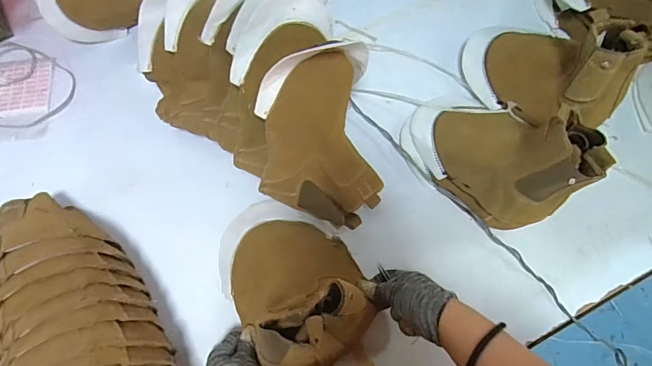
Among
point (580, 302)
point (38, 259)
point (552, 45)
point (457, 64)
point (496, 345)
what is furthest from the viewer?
point (457, 64)

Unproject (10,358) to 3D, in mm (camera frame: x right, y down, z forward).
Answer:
(-327, 182, 427)

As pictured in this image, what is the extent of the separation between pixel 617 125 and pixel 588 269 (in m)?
0.253

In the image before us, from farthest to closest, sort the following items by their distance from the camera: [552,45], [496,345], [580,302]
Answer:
[552,45] → [580,302] → [496,345]

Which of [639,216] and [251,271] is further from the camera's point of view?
[639,216]

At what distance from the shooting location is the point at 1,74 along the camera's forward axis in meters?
0.742

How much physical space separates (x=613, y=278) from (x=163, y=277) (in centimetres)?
66.8

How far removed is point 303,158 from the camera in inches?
21.80

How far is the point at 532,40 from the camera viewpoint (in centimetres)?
67.5

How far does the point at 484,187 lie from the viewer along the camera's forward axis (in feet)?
1.928

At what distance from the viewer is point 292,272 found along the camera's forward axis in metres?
0.550

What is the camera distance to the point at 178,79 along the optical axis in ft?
2.041

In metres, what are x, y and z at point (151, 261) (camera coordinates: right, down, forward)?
(-0.267, 0.121, 0.634)

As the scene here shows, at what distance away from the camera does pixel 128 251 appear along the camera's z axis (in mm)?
631

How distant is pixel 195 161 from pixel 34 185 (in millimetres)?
266

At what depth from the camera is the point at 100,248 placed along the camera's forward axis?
540mm

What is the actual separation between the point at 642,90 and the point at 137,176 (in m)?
0.865

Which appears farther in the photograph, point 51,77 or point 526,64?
point 51,77

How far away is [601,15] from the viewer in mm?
539

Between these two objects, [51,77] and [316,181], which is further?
[51,77]

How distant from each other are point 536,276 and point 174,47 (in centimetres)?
62.7

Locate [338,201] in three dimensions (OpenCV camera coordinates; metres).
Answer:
(0.018, 0.026, 0.579)

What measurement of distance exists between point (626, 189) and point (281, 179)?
0.543 metres
